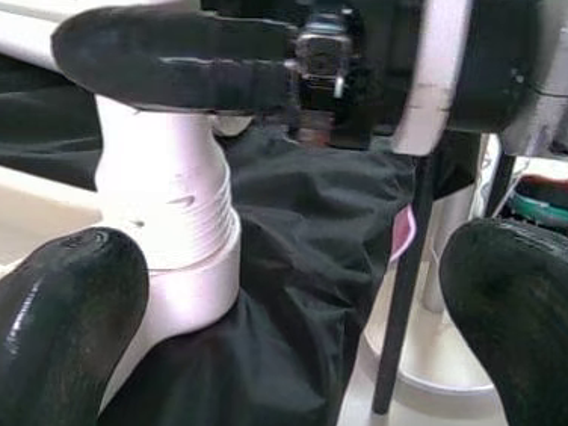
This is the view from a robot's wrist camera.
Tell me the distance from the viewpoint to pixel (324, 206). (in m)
around 0.309 m
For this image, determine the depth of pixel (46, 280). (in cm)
around 7.3 cm
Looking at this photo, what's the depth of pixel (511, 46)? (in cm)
around 16.4 cm
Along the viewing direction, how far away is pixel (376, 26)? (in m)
around 0.156 m
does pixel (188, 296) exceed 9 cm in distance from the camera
yes
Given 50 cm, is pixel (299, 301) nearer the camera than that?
yes
